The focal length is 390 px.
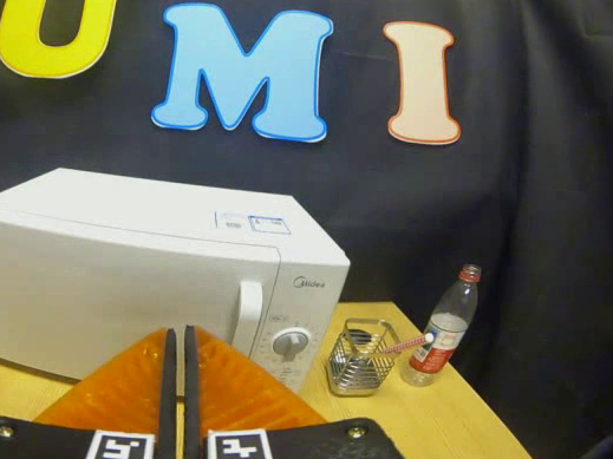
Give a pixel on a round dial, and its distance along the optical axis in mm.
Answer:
(292, 343), 395 mm

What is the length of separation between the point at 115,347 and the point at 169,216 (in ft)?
0.589

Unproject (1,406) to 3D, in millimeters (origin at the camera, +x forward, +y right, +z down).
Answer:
(292, -309, 252)

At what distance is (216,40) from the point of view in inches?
26.32

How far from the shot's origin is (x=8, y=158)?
607 millimetres

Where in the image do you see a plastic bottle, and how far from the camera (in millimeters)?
[445, 328], 501 millimeters

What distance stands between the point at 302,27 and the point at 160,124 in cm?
37.6

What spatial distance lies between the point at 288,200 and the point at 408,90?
1.302ft

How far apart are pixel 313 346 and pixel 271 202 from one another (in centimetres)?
25.2

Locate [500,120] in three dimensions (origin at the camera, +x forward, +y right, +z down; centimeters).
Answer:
(76.9, 45.8, -24.9)

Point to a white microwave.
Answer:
(143, 275)

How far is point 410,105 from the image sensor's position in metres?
0.749

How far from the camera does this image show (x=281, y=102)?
0.720 meters

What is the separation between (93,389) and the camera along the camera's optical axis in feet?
0.305

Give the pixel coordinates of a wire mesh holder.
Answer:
(362, 358)

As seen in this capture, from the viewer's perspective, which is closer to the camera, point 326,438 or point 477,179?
point 326,438

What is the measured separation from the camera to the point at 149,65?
0.654 meters

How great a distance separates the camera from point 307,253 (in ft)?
1.242

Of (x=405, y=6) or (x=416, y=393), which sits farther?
(x=405, y=6)

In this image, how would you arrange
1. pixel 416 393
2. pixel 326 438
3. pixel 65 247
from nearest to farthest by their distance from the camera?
pixel 326 438 → pixel 65 247 → pixel 416 393

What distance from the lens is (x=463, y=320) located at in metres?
0.498
